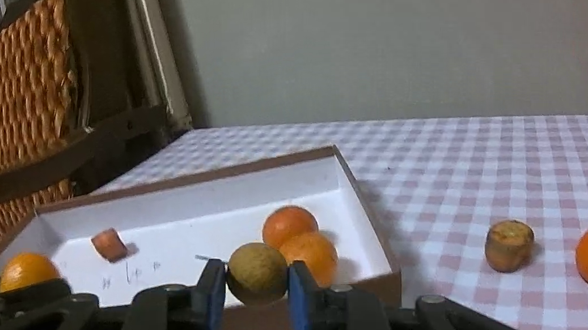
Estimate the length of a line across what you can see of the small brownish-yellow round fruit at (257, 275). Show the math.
Real size ~ 2.1 cm
Opposite edges: (257, 242), (257, 304)
Apparent size = 304 - 242 = 62 px
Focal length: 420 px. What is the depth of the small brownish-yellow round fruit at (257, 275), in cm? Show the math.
Depth = focal length * real size / apparent size = 420 * 2.1 / 62 = 14.2 cm
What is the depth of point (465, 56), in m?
0.51
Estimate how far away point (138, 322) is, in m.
0.08
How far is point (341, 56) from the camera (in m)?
0.62
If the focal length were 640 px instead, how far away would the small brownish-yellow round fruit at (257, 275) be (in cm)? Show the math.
Depth = focal length * real size / apparent size = 640 * 2.1 / 62 = 21.7 cm
